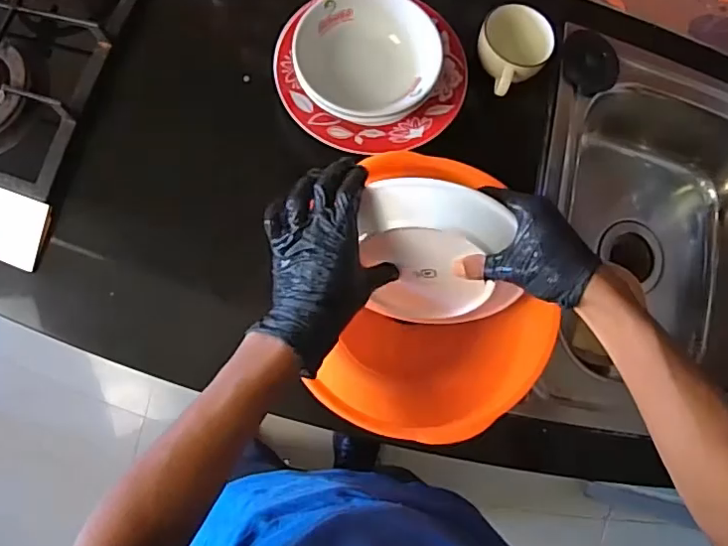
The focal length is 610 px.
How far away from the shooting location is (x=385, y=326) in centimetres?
67.6

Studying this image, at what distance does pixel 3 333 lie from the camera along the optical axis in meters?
1.473

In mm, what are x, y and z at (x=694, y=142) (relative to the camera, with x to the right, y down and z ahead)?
(591, -216, 958)

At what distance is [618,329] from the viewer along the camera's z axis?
0.457 meters

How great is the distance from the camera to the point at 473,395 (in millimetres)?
578

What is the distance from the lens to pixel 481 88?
0.778 m

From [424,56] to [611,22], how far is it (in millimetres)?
341

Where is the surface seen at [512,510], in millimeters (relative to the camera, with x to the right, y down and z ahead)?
(375, 626, 1469)

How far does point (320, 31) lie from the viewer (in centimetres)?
63.2

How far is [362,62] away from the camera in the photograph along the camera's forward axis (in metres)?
0.645

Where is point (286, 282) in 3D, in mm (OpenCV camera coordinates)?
(-62, 8, 490)

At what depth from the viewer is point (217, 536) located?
0.529m

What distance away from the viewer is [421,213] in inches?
19.76
